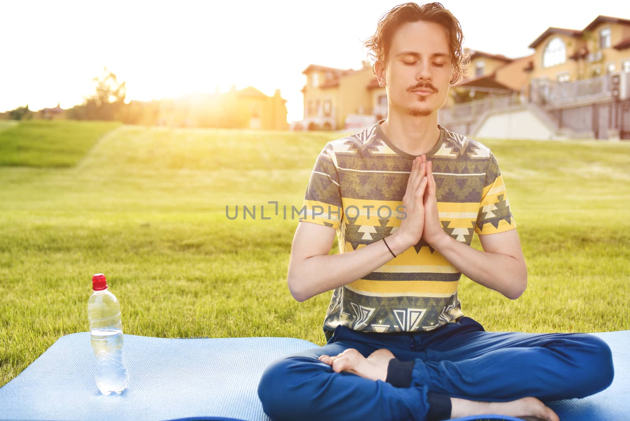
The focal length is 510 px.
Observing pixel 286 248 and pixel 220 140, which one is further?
pixel 220 140

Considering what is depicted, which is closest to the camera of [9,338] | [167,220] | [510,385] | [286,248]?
[510,385]

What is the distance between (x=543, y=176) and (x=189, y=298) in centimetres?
1420

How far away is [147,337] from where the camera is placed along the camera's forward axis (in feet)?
10.3

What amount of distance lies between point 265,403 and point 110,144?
68.5ft

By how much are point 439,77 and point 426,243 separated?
0.72 meters

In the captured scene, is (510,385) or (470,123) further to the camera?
(470,123)

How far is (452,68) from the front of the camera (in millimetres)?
2414

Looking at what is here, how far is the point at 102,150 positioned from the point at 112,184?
18.0 ft

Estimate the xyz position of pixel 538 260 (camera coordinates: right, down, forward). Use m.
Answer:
(2.50, 0.56, 5.71)

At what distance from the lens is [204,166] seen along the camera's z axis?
17.9m

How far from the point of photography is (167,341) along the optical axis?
309 centimetres

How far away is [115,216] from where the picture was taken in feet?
28.5

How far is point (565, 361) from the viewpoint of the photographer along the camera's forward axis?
199 cm

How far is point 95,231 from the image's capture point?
712 cm

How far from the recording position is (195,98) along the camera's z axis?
145 ft

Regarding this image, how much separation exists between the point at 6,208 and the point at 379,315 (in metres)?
10.3

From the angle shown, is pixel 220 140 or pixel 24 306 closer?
pixel 24 306

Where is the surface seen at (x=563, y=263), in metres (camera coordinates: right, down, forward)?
(2.70, 0.57, 5.54)

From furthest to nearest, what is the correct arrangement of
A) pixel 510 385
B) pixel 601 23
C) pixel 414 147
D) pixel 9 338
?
pixel 601 23, pixel 9 338, pixel 414 147, pixel 510 385

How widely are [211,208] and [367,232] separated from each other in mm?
8741

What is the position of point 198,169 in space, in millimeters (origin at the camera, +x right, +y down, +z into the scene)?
(-3989, -1411, 17500)

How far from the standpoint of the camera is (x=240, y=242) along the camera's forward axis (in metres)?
6.61
